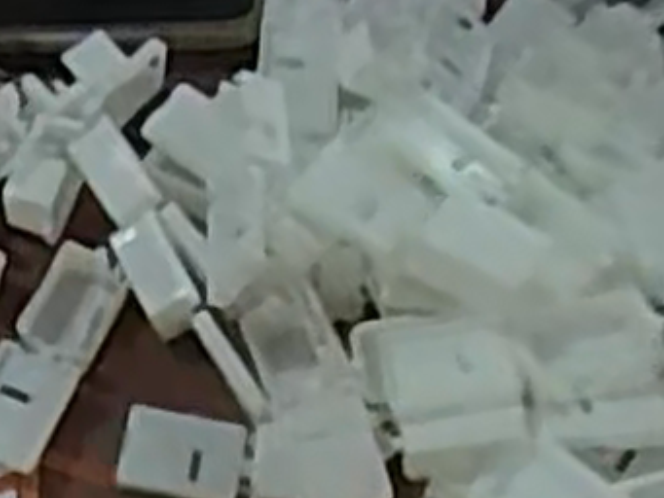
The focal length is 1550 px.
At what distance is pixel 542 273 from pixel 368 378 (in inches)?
1.67

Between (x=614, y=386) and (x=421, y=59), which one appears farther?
(x=421, y=59)

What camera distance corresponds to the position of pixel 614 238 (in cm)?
34.7

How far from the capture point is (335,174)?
35.1 centimetres

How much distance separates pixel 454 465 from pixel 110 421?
7.6 cm

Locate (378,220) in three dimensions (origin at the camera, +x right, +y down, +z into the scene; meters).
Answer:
(0.009, -0.006, 0.338)

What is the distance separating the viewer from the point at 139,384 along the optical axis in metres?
0.35

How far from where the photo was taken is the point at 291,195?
0.34 metres

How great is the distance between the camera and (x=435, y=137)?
360mm

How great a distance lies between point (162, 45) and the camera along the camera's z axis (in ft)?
1.25

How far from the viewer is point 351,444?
33.3 cm

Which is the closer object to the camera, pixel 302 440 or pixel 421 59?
pixel 302 440

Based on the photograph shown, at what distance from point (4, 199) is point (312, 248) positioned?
7.2 cm

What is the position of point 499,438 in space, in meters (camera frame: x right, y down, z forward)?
(0.033, 0.039, 0.324)

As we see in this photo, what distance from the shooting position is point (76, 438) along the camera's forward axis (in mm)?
342

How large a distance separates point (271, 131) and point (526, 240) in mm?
63

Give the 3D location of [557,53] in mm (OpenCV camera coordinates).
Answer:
(50, -44, 376)

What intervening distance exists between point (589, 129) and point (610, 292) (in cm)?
4.6

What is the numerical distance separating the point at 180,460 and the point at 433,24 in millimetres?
128

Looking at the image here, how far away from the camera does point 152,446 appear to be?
0.34 metres
